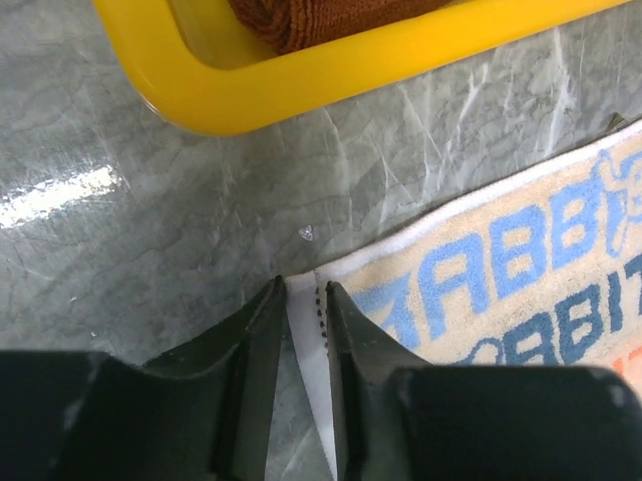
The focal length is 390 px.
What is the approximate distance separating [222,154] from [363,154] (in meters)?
0.06

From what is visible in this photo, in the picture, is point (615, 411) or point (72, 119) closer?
point (615, 411)

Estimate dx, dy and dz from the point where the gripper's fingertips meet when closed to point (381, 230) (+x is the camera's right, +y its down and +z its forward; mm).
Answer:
(32, -23, 17)

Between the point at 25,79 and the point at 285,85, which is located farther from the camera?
the point at 25,79

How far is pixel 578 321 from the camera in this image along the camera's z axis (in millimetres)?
223

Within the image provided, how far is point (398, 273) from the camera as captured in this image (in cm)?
17.3

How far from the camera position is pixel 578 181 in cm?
20.2

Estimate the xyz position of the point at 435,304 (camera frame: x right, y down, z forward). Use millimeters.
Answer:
(54, 29, 183)

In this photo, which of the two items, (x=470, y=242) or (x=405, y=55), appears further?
(x=470, y=242)

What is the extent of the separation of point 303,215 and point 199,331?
5.8 cm

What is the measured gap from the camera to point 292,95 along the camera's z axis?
81mm

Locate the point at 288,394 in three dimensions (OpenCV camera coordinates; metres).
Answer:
(-0.013, 0.064, 0.165)

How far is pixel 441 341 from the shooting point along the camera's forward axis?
0.19m

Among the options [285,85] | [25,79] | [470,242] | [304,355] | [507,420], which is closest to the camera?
[507,420]

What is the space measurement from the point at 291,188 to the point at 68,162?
0.07 meters

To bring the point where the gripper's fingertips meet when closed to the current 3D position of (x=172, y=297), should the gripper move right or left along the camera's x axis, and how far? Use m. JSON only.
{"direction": "left", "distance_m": 0.047}

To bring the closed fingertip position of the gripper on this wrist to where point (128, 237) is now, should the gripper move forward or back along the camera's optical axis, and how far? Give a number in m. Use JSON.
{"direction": "back", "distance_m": 0.018}

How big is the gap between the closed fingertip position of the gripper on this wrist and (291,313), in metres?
0.01

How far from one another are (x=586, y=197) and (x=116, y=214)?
0.733 ft

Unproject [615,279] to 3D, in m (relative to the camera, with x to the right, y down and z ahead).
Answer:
(0.175, 0.021, 0.229)

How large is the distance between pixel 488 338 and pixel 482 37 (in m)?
0.15

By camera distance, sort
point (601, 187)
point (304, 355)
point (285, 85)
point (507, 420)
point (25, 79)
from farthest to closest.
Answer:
point (601, 187), point (304, 355), point (25, 79), point (285, 85), point (507, 420)

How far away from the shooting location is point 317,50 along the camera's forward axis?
0.268 feet

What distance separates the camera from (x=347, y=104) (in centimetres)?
15.1

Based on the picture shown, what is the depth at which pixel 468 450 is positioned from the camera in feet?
0.10

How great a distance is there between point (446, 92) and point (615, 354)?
0.20m

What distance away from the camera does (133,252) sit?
5.22 inches
